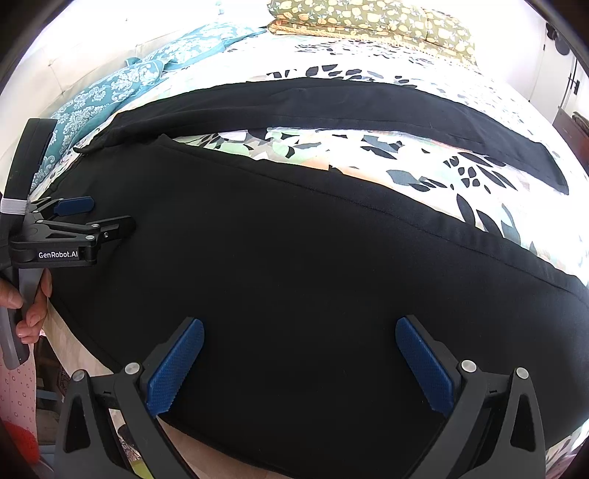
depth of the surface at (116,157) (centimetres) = 21
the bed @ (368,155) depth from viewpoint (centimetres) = 17
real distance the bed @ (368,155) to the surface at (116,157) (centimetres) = 31
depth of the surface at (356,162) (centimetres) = 17
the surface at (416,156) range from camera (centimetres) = 17
